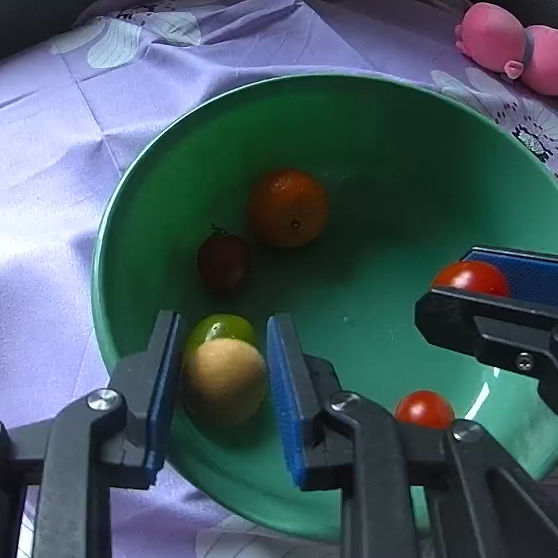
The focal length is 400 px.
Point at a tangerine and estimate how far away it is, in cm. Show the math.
Location: (288, 199)
Edge pixels: (247, 207), (328, 207)
Apparent size = 328 - 247 = 81 px
Physical size ≈ 4.2 cm
Distance from the camera = focal length * physical size / apparent size = 400 * 4.2 / 81 = 20.7 cm
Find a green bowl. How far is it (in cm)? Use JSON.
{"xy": [424, 181], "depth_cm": 20.7}
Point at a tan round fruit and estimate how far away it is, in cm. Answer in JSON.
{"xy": [226, 376], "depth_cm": 10.3}
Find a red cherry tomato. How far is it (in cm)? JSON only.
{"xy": [424, 406], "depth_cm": 14.1}
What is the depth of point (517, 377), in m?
0.141
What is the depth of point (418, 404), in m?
0.143
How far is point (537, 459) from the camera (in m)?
0.082
